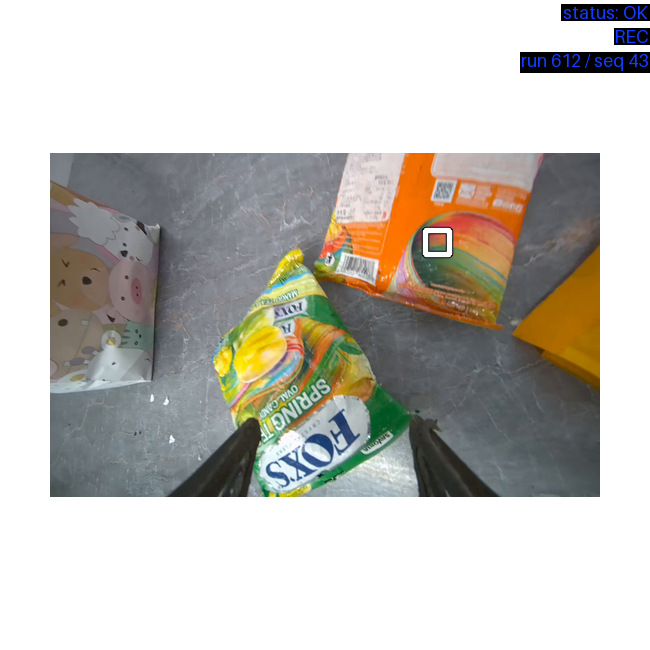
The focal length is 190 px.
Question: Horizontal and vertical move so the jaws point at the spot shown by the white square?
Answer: Shift it 2.6 inches to the right and 2.8 inches up.

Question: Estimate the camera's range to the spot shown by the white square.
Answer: I'd say 4.8 inches.

